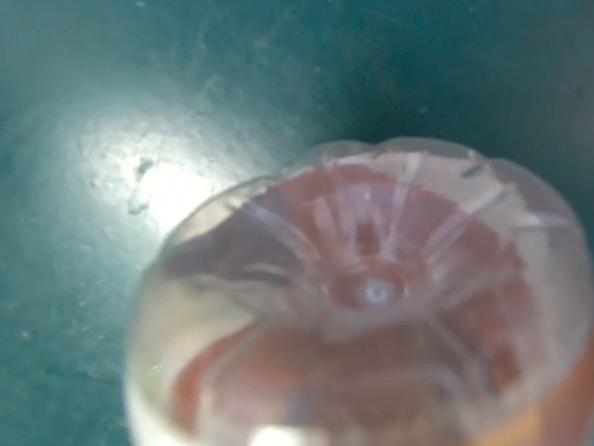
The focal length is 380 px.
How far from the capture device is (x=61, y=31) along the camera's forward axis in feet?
0.298

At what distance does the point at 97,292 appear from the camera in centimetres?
11.3

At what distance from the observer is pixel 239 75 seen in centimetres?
8.6

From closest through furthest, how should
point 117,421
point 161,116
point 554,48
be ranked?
point 554,48 → point 161,116 → point 117,421

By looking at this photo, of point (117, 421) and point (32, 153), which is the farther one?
point (117, 421)

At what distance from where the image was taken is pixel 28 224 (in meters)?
0.110

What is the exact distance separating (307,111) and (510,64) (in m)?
0.047

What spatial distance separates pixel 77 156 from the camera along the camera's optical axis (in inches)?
3.97

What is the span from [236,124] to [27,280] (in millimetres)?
68

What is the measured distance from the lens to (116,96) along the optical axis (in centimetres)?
9.4

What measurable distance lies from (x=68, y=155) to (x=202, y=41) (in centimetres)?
4.1

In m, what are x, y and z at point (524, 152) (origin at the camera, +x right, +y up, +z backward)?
(0.053, 0.015, -0.079)

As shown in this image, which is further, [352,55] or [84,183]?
[84,183]

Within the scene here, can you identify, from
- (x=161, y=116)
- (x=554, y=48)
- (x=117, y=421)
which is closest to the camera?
(x=554, y=48)

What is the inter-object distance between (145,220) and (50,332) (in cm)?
4.2

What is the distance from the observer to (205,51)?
8.6 cm

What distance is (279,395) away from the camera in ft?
0.337

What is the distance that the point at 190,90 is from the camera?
90 mm

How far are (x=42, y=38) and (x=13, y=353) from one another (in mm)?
79

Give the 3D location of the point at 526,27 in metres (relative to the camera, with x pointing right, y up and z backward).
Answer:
(0.049, 0.040, -0.070)

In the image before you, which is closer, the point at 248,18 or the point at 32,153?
the point at 248,18

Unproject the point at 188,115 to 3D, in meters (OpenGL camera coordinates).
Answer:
(-0.024, 0.023, -0.092)

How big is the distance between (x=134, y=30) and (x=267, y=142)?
35mm
